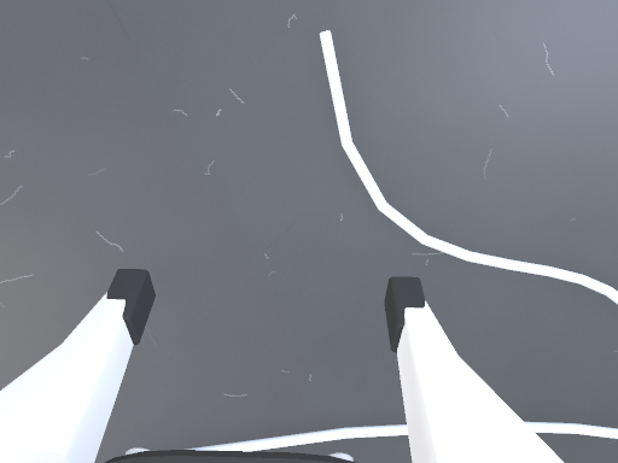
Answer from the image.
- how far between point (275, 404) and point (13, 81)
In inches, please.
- Looks like 5.1 in.
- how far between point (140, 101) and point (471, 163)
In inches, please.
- Looks like 4.1 in.
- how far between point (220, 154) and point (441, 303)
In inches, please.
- Looks like 3.4 in.
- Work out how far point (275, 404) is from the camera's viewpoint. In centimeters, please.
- I'd say 15.4 cm.
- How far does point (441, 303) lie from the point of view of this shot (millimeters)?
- 153 mm, roughly.
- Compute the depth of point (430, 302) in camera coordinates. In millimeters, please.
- Roughly 152 mm.
